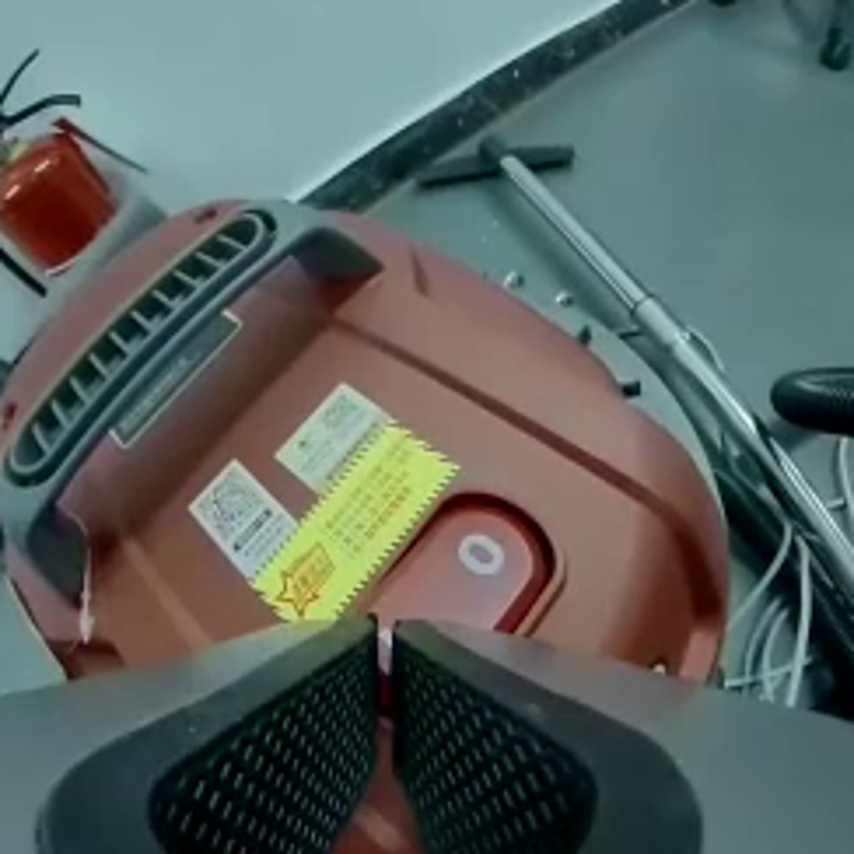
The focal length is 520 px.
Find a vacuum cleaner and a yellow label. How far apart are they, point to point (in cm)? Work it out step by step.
Vacuum cleaner: pixel (285, 411), depth ≈ 15.4 cm
Yellow label: pixel (393, 481), depth ≈ 13.6 cm
Gap across the image ≈ 3.6 cm
Depth gap = 15.4 − 13.6 = 1.8 cm
Straight-line distance = √(gap across the image² + depth gap²) = √(3.6² + 1.8²) = 4.0 cm
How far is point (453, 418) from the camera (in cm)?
14.3
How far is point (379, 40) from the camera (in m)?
0.745
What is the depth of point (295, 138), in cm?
76.6
